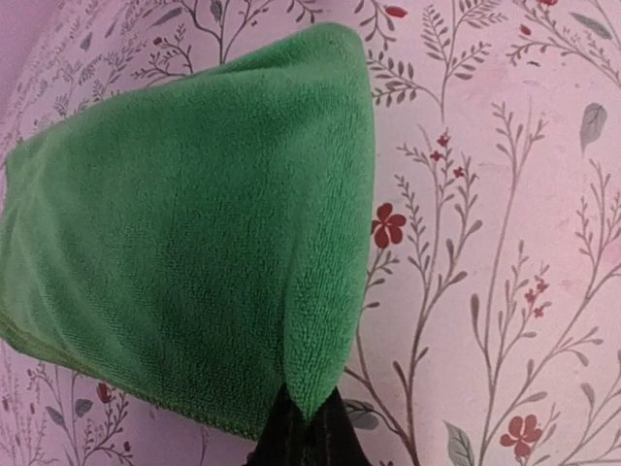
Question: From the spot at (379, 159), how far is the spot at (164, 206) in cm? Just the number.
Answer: 8.7

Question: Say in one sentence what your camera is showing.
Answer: A green cloth that looks like a towel lies on a pinkish surface with a floral pattern, with the dark tips of my gripper at its near edge.

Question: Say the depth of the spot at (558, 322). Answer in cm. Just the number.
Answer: 8.4

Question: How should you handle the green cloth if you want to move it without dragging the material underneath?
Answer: I should pinch only the green cloth and lift it gently before moving it sideways.

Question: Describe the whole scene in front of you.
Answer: A green, soft-looking cloth is spread over a pinkish surface printed with thin stems, grey leaves and red flowers. My dark gripper is at the bottom of the view, where the cloth gathers into a fold. Nothing else is lying on the patterned surface in view.

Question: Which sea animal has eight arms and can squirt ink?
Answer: An octopus has eight arms and can squirt ink.

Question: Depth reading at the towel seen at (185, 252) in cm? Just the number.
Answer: 12.0

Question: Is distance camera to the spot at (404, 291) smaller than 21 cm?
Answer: yep

